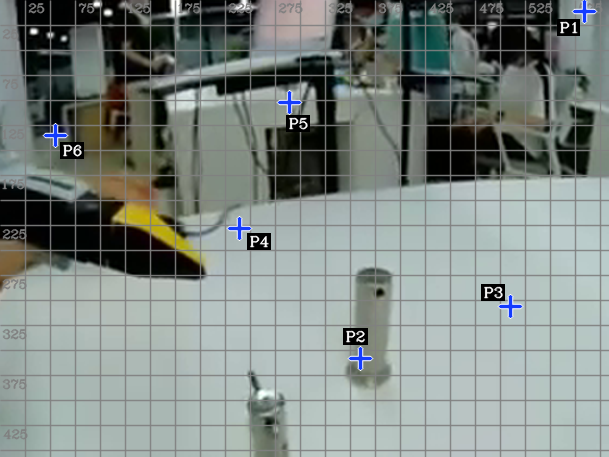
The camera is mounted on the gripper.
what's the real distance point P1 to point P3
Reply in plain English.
About 6.38 m.
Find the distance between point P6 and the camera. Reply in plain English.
I'd say 4.95 m.
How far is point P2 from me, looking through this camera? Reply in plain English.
0.24 m or so.
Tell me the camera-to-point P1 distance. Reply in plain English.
Maybe 4.71 m.
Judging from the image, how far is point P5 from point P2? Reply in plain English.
Looks like 1.80 m.
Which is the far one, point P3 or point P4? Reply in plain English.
My answer is point P4.
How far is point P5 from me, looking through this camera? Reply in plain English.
That's 1.93 m.
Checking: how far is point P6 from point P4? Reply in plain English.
It comes to 5.48 m.
